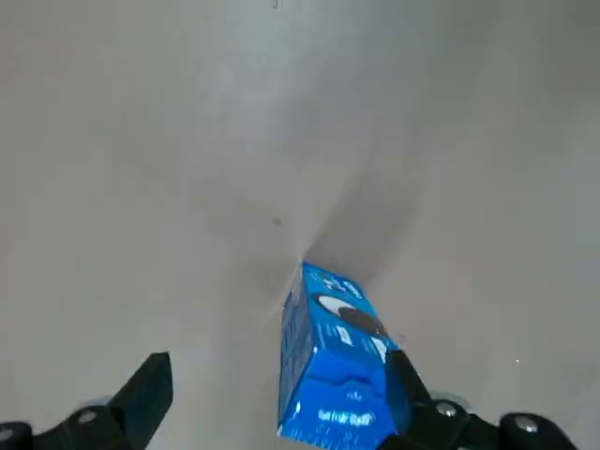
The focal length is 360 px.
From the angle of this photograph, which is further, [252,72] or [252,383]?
[252,383]

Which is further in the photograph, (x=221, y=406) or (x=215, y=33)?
(x=221, y=406)

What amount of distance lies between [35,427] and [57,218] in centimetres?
21.5

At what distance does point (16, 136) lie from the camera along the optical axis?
330 mm

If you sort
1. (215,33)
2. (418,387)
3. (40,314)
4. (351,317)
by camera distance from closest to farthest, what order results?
(418,387) → (351,317) → (215,33) → (40,314)

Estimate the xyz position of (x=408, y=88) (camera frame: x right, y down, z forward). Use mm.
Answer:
(101, -130, 341)

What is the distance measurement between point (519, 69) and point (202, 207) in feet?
1.086

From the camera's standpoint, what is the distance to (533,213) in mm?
362

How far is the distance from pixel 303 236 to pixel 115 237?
7.09 inches

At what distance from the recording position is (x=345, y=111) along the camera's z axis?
1.120 ft

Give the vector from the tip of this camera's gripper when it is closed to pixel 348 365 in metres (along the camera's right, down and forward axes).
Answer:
(0.033, 0.016, 0.029)

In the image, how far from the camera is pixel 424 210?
35.7 cm

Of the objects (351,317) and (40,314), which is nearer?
(351,317)

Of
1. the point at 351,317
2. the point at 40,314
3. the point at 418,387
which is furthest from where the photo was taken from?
the point at 40,314

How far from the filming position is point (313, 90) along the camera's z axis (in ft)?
1.108

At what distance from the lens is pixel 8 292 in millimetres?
348

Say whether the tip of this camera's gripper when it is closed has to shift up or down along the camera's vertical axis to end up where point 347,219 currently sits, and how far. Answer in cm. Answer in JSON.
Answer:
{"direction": "up", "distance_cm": 6.1}

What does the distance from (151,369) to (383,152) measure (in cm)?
28.6

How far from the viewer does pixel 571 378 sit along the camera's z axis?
385 mm

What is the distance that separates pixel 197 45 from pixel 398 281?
295 mm

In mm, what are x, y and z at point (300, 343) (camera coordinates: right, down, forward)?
(-1, 71, 221)

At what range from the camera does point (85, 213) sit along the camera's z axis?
34.2 centimetres

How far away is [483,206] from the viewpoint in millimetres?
359

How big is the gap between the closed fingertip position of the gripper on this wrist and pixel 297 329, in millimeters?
95

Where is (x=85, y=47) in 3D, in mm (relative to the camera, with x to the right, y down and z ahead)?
(-194, -161, 323)

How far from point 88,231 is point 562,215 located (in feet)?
1.535

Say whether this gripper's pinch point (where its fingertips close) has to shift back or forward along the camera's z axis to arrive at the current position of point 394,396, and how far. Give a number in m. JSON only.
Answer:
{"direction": "back", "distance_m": 0.032}
